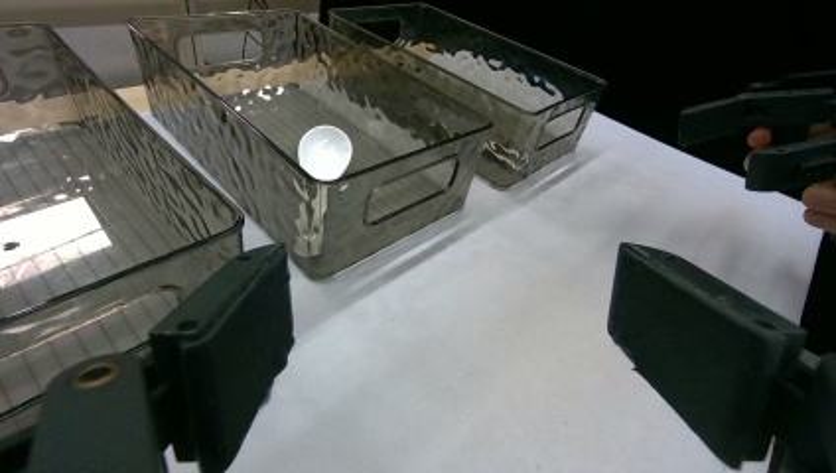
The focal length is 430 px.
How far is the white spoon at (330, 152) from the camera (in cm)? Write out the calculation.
Actual size ≈ 4.2 cm
Endpoints: (298, 152), (351, 152)
Apparent size = 351 - 298 = 53 px
Depth = focal length * actual size / apparent size = 430 * 4.2 / 53 = 34.1 cm
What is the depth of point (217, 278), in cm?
7.1
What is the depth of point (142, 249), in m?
0.258
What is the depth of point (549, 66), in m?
0.463
